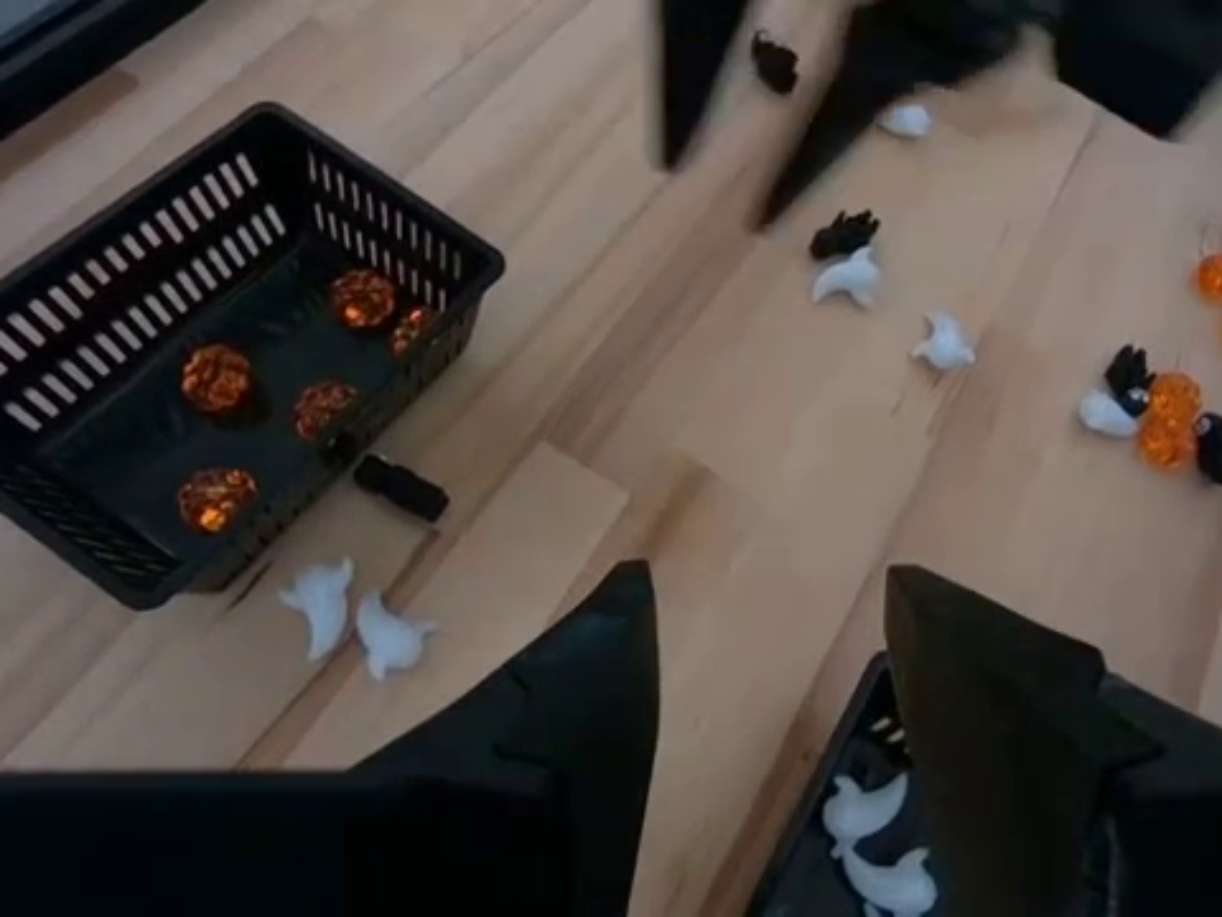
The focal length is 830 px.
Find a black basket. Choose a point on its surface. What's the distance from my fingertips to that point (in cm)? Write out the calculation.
Where the fingertips would meet: pixel (792, 610), depth ≈ 11.0 cm
Black basket: pixel (44, 408), depth ≈ 28.0 cm
Forward = object depth - fingertip depth = 28.0 - 11.0 = 17.0 cm
Right of the fingertips ≈ -24.1 cm
Down from the fingertips ≈ -3.9 cm
Distance = √(forward² + right² + down²) = √(17.0² + (-24.1)² + (-3.9)²) = 29.7 cm
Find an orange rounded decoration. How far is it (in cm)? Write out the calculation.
Position in the image: (220, 487)
Edge pixels: (187, 523), (241, 469)
Span in the image = √((241 - 187)² + (523 - 469)²) = 76 px
Real span ≈ 2.5 cm
Distance = focal length · real span / span in the image = 830 · 2.5 / 76 = 27.3 cm
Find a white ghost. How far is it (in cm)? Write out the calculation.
Position in the image: (316, 594)
Edge pixels: (311, 569), (343, 636)
Span in the image = √((343 - 311)² + (636 - 569)²) = 74 px
Real span ≈ 2.5 cm
Distance = focal length · real span / span in the image = 830 · 2.5 / 74 = 28.0 cm
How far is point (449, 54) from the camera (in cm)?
39.3
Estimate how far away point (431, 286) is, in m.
0.319
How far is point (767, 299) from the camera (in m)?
0.367
